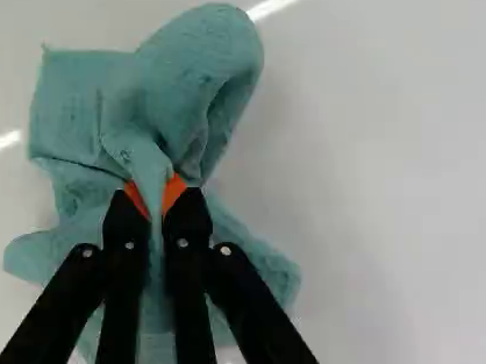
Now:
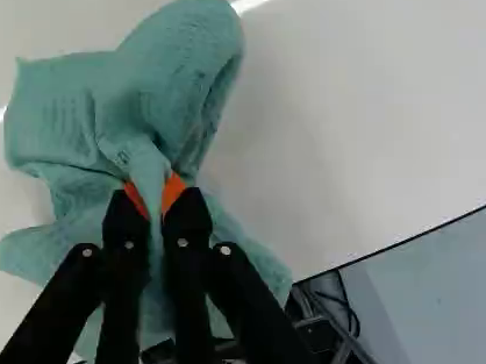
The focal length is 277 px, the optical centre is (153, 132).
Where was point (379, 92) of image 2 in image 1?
[371, 260]
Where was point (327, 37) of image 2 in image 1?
[314, 199]
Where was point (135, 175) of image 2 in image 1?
moved
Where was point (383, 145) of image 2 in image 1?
[376, 319]
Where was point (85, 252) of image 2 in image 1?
on the gripper
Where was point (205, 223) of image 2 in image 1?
on the gripper
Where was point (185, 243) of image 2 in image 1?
on the gripper
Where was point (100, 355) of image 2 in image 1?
on the gripper
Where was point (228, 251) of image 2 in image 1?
on the gripper
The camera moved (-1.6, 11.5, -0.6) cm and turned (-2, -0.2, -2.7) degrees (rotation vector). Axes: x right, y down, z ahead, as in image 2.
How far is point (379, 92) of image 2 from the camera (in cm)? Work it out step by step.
Match in image 1: (371, 260)
Lens distortion: small
With the camera's turn undone = (371, 260) rotated by (2, 0.2, 2.7) degrees = (363, 259)
Parallax in y = 259 − 92 = 167 px
Pixels from centre = 259 − 132 = 127 px
Depth = (focal length × move down − pixels from centre × move ahead) ÷ parallax = (277 × 11.5 − 127 × (-0.6)) ÷ 167 = (3185.5 − (-76.2)) ÷ 167 = 3261.7 ÷ 167 = 19.5 cm
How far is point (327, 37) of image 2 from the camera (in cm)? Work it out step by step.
Match in image 1: (314, 199)
Lens distortion: small
With the camera's turn undone = (314, 199) rotated by (2, 0.2, 2.7) degrees = (311, 196)
Parallax in y = 196 − 37 = 159 px
Pixels from centre = 196 − 132 = 64 px
Depth = (focal length × move down − pixels from centre × move ahead) ÷ parallax = (277 × 11.5 − 64 × (-0.6)) ÷ 159 = (3185.5 − (-38.4)) ÷ 159 = 3223.9 ÷ 159 = 20.3 cm
